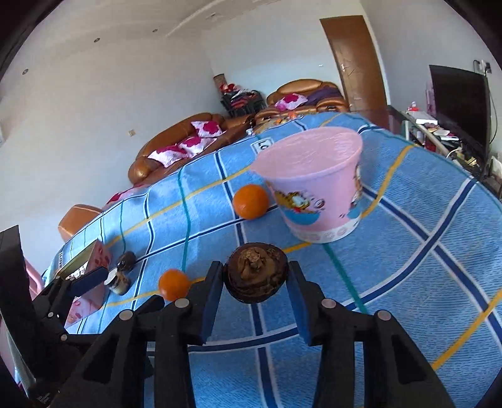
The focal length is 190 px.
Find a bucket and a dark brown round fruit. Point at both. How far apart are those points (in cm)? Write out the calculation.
Bucket: pixel (317, 185), depth ≈ 13.4 cm
Dark brown round fruit: pixel (256, 276), depth ≈ 10.4 cm
Offset in the image plane ≈ 7.1 cm
Depth offset = 13.4 - 10.4 = 3.0 cm
Total distance = sqrt(offset in the image plane^2 + depth offset^2) = sqrt(7.1^2 + 3.0^2) = 7.7 cm
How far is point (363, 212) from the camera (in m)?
0.176
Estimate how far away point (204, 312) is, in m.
0.072
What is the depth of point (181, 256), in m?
0.234
